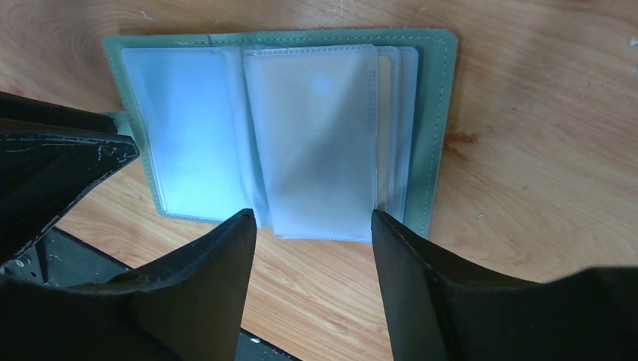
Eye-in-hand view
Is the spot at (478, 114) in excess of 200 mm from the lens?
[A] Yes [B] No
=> B
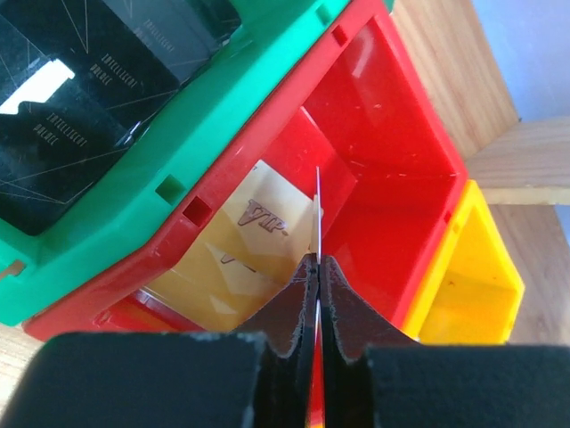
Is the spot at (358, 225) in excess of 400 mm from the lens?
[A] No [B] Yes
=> A
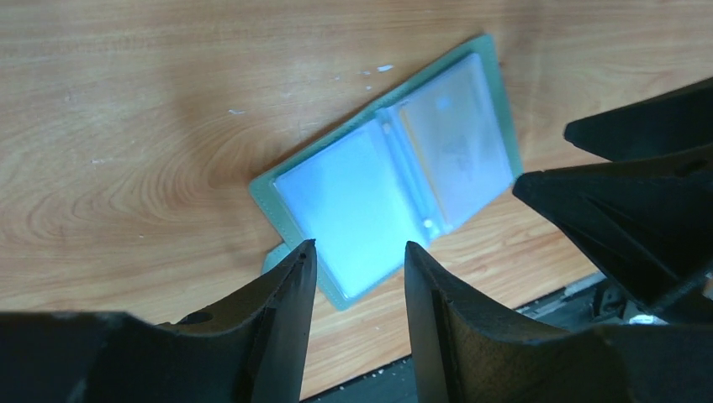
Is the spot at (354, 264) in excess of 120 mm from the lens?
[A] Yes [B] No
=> A
